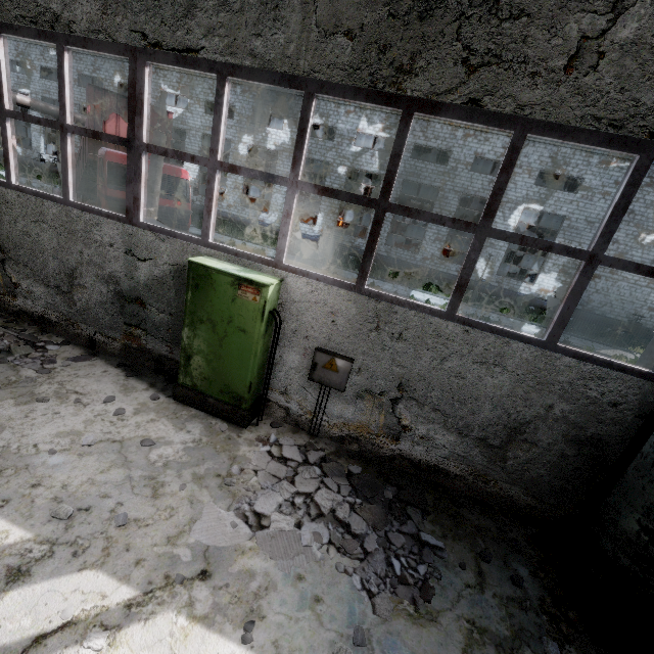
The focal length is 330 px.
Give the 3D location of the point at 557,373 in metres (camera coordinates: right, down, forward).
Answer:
(3.06, 0.62, 4.34)

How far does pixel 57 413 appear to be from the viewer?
4.77 meters

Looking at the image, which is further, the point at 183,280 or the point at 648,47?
the point at 183,280

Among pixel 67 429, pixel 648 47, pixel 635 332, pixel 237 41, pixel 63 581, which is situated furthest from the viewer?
pixel 635 332

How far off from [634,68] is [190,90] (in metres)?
33.6

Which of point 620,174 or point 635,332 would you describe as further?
point 620,174

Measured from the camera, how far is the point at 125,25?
4.57m

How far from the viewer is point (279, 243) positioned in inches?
193

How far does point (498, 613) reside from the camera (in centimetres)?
362

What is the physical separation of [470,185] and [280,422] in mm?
25045

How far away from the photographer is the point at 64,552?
320 centimetres

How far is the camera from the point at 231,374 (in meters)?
5.19

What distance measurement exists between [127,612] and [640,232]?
1248 inches

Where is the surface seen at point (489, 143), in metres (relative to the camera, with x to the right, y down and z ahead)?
(11.62, -13.08, 23.31)

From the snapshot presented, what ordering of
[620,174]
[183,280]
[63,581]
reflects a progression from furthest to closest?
[620,174]
[183,280]
[63,581]

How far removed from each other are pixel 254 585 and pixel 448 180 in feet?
89.2

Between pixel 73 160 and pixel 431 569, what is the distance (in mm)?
8134

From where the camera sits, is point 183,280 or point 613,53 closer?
point 613,53

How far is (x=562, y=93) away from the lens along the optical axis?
3537mm

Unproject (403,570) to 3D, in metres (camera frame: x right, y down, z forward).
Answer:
(0.89, 2.84, 3.80)

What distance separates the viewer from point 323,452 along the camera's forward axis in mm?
5305

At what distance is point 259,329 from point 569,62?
4.75 m

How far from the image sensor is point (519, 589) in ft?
12.9
